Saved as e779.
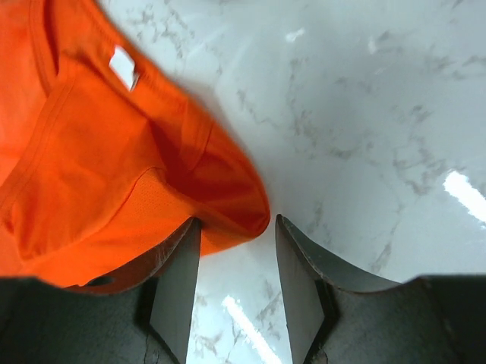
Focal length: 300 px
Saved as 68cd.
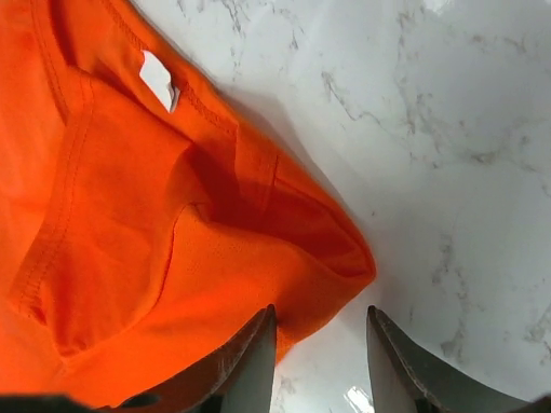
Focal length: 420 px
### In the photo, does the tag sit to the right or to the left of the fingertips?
Left

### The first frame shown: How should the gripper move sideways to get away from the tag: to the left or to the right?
Right

